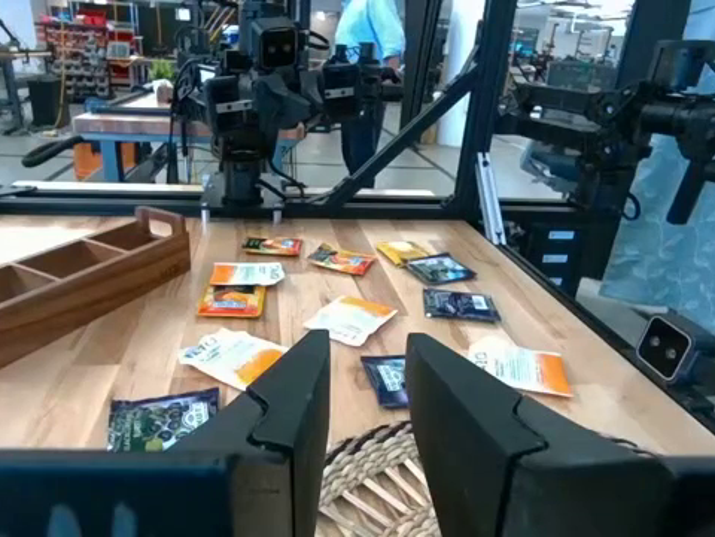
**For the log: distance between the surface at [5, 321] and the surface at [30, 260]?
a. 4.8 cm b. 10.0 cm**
b

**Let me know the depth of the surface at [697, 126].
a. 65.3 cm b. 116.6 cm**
a

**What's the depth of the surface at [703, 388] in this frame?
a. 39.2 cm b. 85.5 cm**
a

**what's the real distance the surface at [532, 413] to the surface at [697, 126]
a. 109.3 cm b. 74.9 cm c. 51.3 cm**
b

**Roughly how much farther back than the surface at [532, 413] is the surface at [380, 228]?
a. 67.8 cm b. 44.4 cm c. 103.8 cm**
a

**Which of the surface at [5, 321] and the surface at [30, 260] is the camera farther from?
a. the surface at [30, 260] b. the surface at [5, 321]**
a

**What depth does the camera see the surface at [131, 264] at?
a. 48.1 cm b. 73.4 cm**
a

